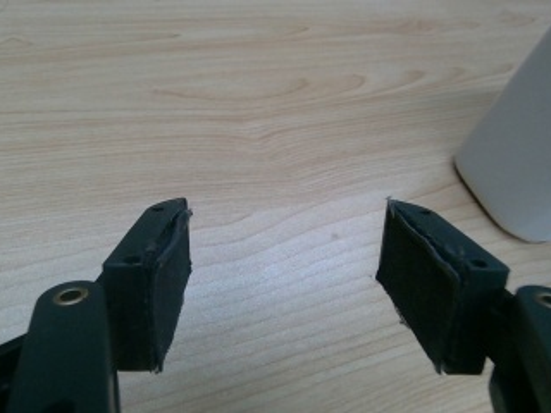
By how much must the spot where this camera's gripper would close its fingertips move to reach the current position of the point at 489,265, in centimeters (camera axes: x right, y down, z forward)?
(3.8, 0.3, -4.2)

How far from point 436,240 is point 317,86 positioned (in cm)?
18.6

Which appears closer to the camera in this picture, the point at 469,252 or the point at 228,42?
the point at 469,252

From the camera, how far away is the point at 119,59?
0.228 m

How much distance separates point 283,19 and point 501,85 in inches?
6.70

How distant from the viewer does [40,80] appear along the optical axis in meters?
0.205

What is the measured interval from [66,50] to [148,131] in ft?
0.289

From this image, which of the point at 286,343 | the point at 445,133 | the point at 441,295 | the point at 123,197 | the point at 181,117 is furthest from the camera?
the point at 445,133

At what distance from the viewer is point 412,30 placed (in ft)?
1.027

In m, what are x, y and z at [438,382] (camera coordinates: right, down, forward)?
(0.064, 0.070, 0.152)

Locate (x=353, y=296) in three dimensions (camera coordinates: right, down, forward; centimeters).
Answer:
(3.4, 4.0, 16.6)

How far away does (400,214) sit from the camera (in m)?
0.093

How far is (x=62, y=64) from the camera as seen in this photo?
0.709ft

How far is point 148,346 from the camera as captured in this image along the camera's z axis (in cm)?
7.1

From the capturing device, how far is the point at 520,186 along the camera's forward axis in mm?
185

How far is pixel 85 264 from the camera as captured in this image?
15.0 centimetres

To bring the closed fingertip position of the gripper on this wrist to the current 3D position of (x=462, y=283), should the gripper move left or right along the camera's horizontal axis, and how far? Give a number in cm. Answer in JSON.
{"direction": "right", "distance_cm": 3.3}

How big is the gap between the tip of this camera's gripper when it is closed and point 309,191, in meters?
0.084

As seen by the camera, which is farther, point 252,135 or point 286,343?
point 252,135

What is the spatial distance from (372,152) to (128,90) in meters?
0.147

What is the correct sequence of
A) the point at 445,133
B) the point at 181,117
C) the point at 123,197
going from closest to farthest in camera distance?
the point at 123,197
the point at 181,117
the point at 445,133

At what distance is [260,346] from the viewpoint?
0.479ft

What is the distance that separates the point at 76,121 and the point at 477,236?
0.720 ft

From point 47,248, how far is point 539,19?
0.446 meters

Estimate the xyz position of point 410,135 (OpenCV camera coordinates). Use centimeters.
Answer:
(8.3, -4.4, 23.6)

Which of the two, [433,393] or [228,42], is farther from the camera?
[228,42]

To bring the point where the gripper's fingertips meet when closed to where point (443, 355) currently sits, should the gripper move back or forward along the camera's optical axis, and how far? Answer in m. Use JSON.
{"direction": "back", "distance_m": 0.038}
